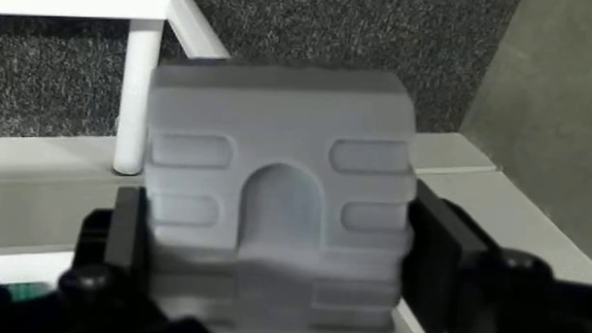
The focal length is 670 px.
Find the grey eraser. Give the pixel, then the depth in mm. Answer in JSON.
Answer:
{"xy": [281, 202], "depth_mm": 159}

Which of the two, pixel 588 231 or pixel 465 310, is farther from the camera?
pixel 588 231

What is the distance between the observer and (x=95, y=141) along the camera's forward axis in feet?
3.118

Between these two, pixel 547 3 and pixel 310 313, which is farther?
pixel 547 3

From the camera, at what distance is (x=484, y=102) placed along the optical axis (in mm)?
1184

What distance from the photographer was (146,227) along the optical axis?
154 mm

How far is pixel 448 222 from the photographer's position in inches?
6.29

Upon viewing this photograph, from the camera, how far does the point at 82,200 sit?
84.2cm

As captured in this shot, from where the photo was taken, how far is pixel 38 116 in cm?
90.4

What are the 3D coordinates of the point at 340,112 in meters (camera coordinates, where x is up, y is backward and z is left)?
(0.012, -0.158, -0.010)

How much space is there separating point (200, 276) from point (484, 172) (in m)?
1.040

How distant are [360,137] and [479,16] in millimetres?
1005

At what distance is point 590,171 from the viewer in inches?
39.48

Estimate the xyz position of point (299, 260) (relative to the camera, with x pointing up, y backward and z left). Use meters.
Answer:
(-0.022, -0.159, -0.001)

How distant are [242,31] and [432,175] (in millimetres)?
380

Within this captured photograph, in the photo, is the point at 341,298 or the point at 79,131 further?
the point at 79,131

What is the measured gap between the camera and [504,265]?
141 mm

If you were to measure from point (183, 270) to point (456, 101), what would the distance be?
42.59 inches
